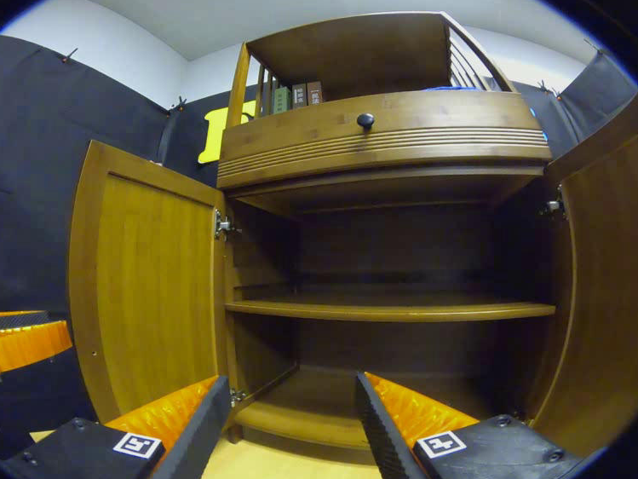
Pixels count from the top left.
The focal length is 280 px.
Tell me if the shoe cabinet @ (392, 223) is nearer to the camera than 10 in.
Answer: no
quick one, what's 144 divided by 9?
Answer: 144 divided by 9 is 16.
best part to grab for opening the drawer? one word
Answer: Knob
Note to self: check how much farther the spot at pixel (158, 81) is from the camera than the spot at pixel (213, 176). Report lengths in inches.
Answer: 10
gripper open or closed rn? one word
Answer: Open
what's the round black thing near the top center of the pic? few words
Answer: a drawer knob
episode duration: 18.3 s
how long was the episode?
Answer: The episode lasted 18.3 s.
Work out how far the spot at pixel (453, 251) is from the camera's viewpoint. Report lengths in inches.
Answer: 26
